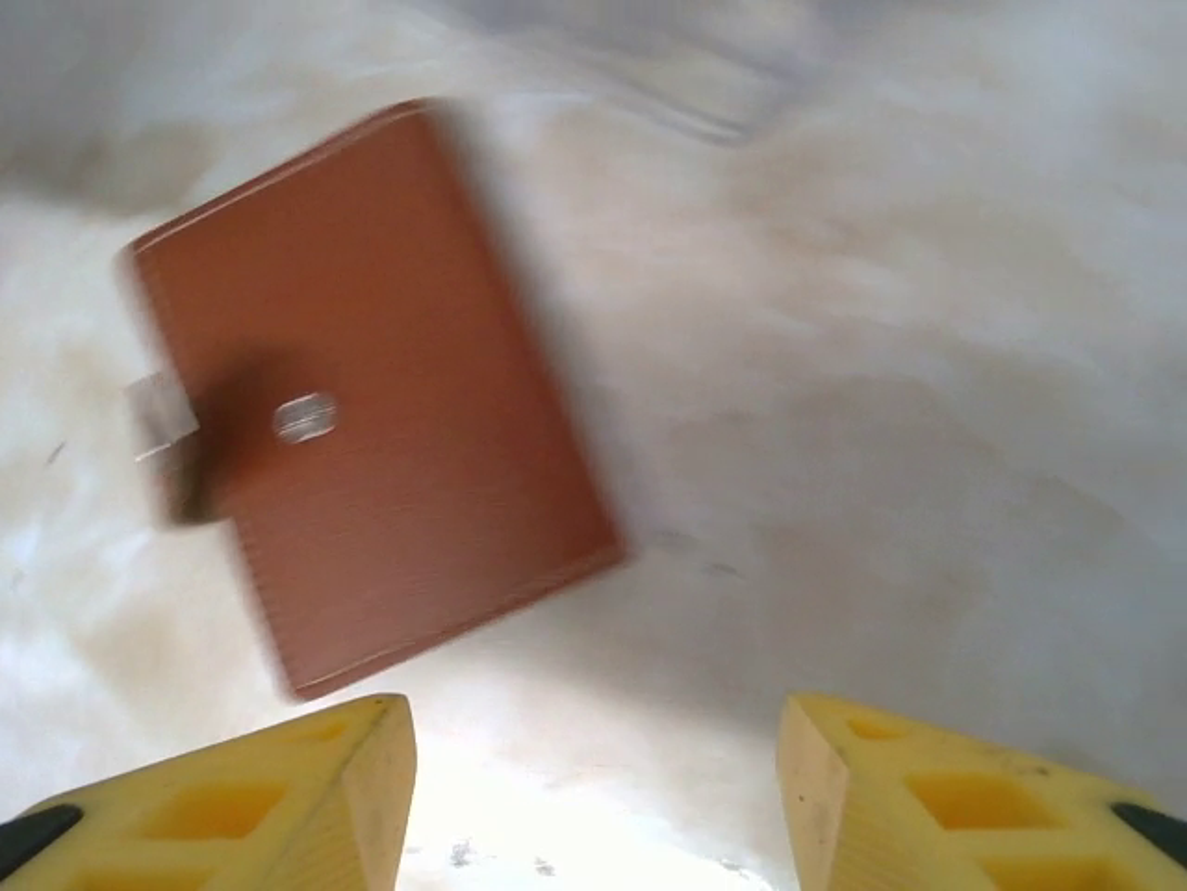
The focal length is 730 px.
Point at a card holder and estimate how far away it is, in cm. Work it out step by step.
Position in the image: (370, 390)
Opposite edges: (248, 182), (447, 640)
Size in pixels = √((447 - 248)² + (640 - 182)²) = 499 px
True size ≈ 10.4 cm
Depth = focal length · true size / size in pixels = 730 · 10.4 / 499 = 15.2 cm
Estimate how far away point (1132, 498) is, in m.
0.134
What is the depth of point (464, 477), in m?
0.141
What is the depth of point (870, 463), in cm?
14.3
